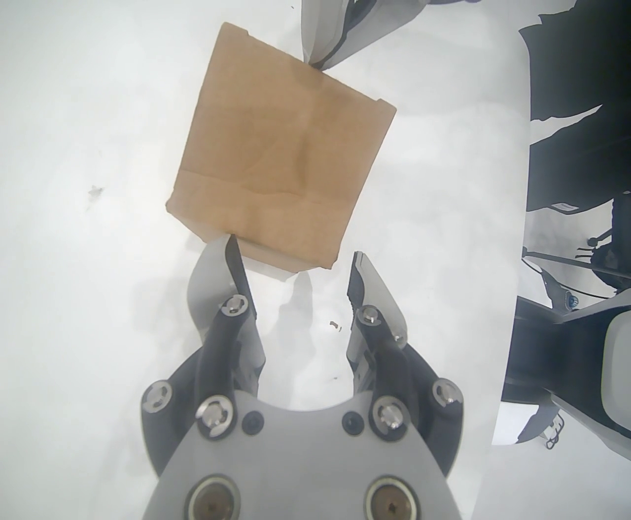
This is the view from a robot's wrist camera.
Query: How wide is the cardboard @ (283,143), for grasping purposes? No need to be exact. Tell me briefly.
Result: The width of the cardboard @ (283,143) is 0.08 m.
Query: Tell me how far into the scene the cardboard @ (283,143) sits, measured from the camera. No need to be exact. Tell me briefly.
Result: Looking through the camera, the cardboard @ (283,143) is about 0.11 m away.
